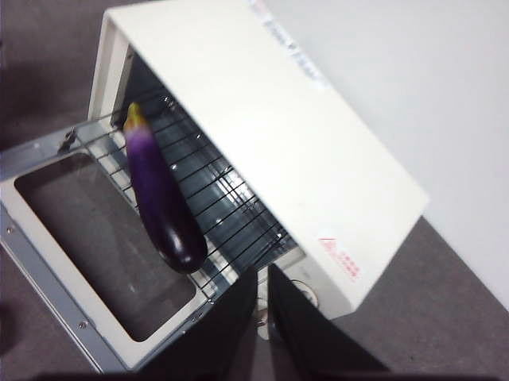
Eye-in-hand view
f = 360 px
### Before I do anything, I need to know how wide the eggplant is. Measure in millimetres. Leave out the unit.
44

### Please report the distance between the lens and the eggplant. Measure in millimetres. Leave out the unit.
357

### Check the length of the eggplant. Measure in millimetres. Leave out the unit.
171

